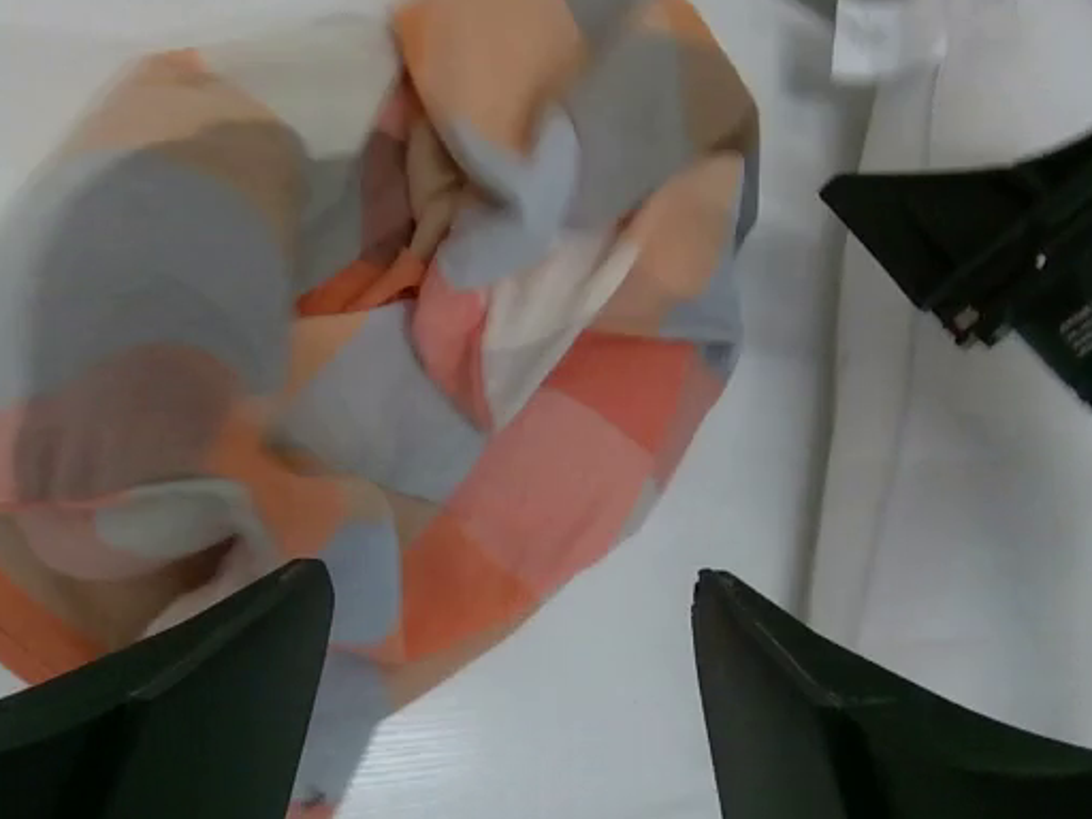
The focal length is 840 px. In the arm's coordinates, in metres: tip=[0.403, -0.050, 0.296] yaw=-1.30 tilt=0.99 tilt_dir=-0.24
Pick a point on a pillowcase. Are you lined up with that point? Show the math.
Pillowcase: pixel (348, 335)
Spot straight below the gripper: (180, 500)
Error right in the image: about 0.083 m
Error up in the image: about 0.075 m
Image right, in the arm's axes = (cos(yaw), sin(yaw)) = (cos(-1.30), sin(-1.30)) = (0.267, -0.964)
Image up, in the arm's axes = (-sin(yaw), cos(yaw)) = (0.964, 0.267)
Move = error right * image right + error up * image up = 0.083 * (0.267, -0.964) + 0.075 * (0.964, 0.267) = (0.094, -0.060) m
Goal = tip + move = (0.403, -0.050) + (0.094, -0.060) = (0.497, -0.110) m
Length of the move = sqrt(0.094^2 + (-0.060)^2) = 0.112 m
Lined up (within 0.02 m)? 0.112 >= 0.02, so no
